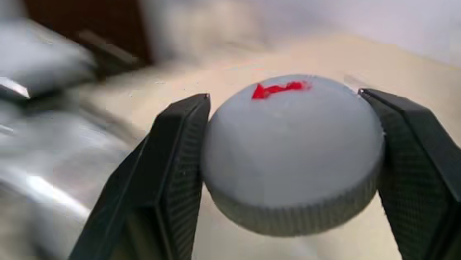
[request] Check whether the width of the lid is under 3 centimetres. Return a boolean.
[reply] false
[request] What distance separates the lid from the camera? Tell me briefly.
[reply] The camera is 7.3 centimetres from the lid.
